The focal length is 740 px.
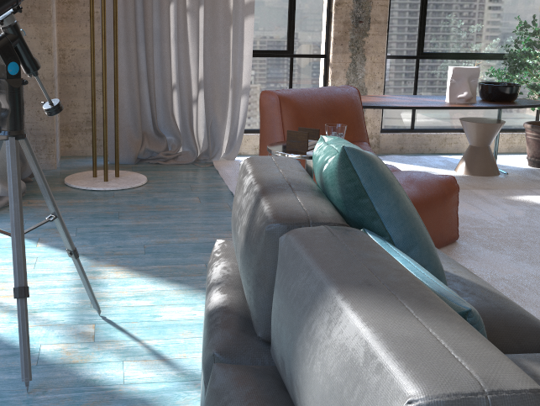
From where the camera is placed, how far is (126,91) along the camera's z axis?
5.62 m

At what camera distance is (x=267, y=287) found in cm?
181

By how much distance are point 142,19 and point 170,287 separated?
3.03 metres

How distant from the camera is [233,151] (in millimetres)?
5913

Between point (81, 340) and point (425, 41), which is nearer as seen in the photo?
point (81, 340)

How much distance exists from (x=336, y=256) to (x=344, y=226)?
309 millimetres

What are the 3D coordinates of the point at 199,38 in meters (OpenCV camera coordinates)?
(-0.54, -1.27, 5.70)

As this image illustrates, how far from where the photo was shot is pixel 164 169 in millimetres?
5500

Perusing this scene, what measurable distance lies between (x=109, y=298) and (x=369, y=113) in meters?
3.76

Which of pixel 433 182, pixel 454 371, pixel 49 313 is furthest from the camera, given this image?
pixel 433 182

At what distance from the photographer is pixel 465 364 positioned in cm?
106

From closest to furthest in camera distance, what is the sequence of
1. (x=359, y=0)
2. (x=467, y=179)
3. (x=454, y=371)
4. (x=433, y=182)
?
(x=454, y=371) → (x=433, y=182) → (x=467, y=179) → (x=359, y=0)

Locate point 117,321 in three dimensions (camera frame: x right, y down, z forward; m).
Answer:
(-0.58, 0.45, 2.82)

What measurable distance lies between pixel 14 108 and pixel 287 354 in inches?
53.4

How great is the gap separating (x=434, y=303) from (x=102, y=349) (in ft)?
5.24

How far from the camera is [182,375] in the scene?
2.43m

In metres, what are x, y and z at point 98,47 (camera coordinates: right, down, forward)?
(-1.34, -1.21, 5.71)

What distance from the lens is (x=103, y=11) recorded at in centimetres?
468

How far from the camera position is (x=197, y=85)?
18.7 feet

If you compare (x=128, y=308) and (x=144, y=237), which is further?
(x=144, y=237)

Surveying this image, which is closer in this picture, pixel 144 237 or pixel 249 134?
pixel 144 237

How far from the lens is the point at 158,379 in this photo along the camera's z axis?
2.40m

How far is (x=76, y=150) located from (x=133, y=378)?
3.79 meters
